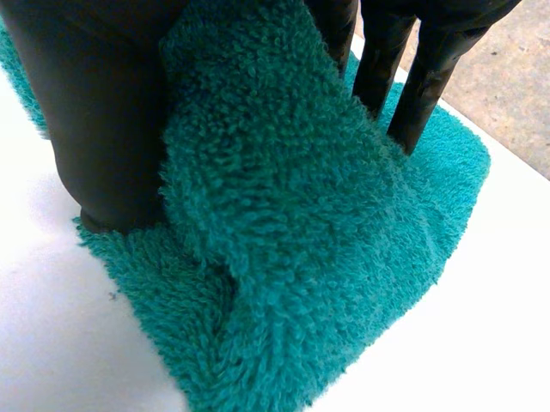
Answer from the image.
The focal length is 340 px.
Question: What distance is there between point 514,56 and point 486,56 (centimetres)? Tell me briefly.
Answer: A string stretched from point 514,56 to point 486,56 would measure 4.1 cm.

Question: Determine whether point 486,56 is positioned at a distance of less than 32 cm from the camera. (yes/no)
Answer: No.

Question: What distance is point 514,103 from the camera at (centimetres)? Tell me briefly.
Answer: In camera coordinates, point 514,103 has a depth of 53.0 cm.

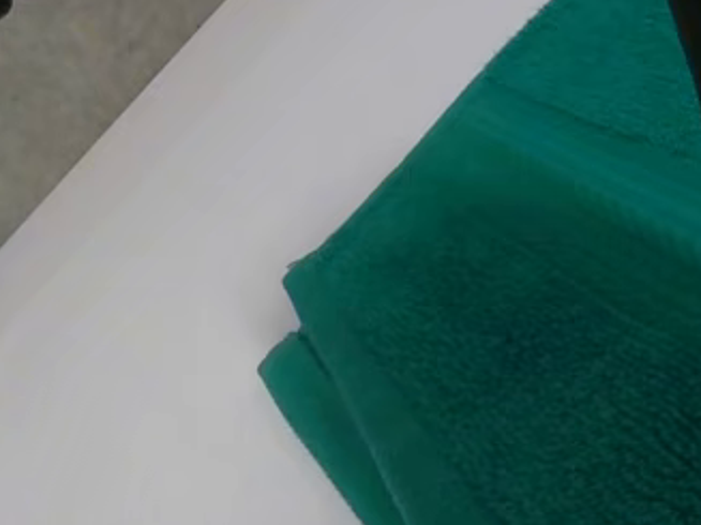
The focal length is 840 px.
Question: What distance is there between point 275,339 and point 159,294 (centimetres)? Tell me briefly.
Answer: A string stretched from point 275,339 to point 159,294 would measure 10.8 cm.

Question: Determine whether point 159,294 is positioned at a distance of less than 26 cm from the camera. (yes/no)
Answer: No.

Question: What distance is point 155,515 from the camera at (centimetres)? Tell me briefly.
Answer: In camera coordinates, point 155,515 has a depth of 29.0 cm.

